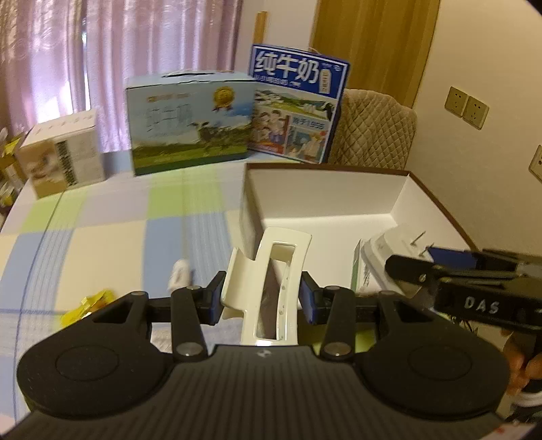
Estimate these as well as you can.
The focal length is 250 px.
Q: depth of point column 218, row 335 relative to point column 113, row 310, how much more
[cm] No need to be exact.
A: 21 centimetres
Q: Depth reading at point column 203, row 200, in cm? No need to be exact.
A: 48 centimetres
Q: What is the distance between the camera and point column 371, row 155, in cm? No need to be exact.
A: 81 centimetres
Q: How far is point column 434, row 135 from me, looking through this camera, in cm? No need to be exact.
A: 75 centimetres
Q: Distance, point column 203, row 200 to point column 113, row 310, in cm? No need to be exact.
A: 41 centimetres
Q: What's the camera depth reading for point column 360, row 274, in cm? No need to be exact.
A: 36 centimetres
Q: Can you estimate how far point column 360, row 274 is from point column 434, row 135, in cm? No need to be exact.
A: 73 centimetres
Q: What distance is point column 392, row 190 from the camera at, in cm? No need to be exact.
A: 48 centimetres
